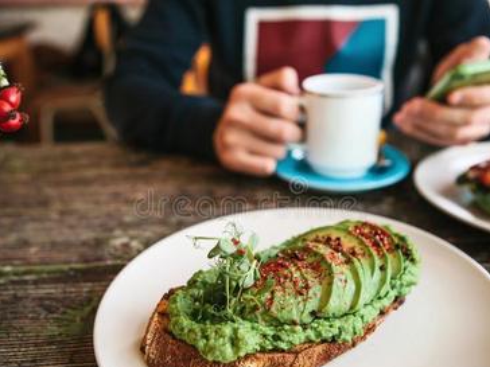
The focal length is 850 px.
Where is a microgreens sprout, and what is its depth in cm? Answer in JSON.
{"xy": [233, 264], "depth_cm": 53.4}
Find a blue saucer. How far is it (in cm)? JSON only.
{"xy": [343, 186], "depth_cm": 76.5}
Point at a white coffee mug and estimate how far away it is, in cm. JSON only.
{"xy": [342, 123], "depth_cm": 76.5}
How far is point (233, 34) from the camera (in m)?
1.04
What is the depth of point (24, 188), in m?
0.82
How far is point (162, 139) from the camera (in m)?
0.91
